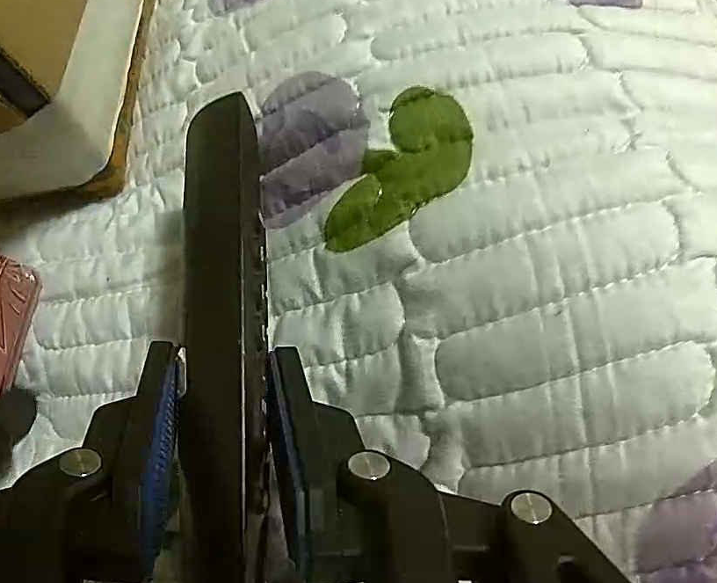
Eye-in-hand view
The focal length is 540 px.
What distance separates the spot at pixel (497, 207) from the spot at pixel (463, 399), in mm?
41 mm
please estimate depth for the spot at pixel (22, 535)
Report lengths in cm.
5.5 cm
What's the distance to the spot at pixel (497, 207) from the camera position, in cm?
11.7 cm
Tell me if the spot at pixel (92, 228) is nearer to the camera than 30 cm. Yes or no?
yes
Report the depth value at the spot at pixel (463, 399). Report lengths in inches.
4.5 in
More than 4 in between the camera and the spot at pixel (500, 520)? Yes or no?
no
